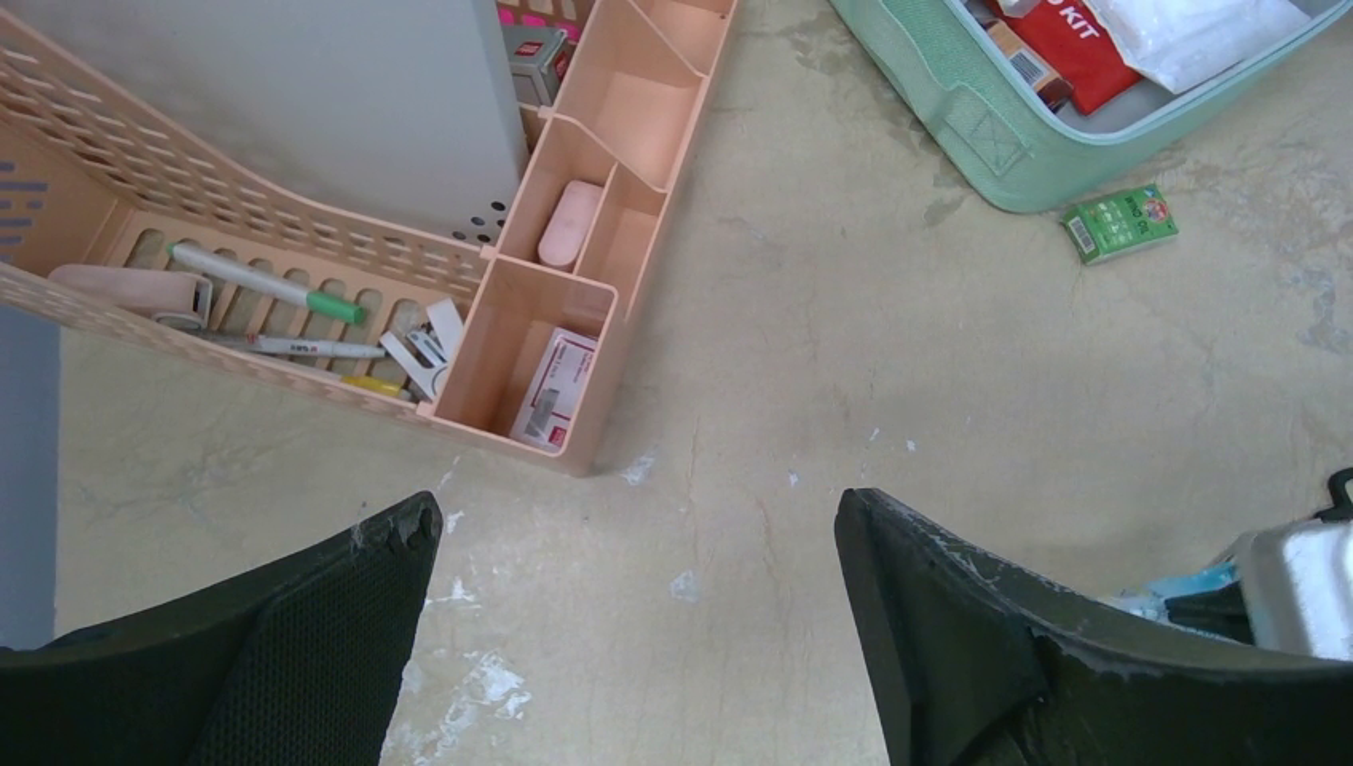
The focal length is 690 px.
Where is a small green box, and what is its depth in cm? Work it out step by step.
Pixel: (1116, 224)
Edge pixels: (1072, 238), (1168, 207)
Span in the image = √((1168 − 1072)² + (238 − 207)²) = 101 px
Physical span ≈ 5.9 cm
Distance = focal length × physical span / span in the image = 690 × 5.9 / 101 = 40.3 cm
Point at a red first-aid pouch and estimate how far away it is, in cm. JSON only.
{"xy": [1082, 64], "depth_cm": 42.3}
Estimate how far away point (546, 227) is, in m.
0.370
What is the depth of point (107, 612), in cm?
36.5
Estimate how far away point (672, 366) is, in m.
0.403
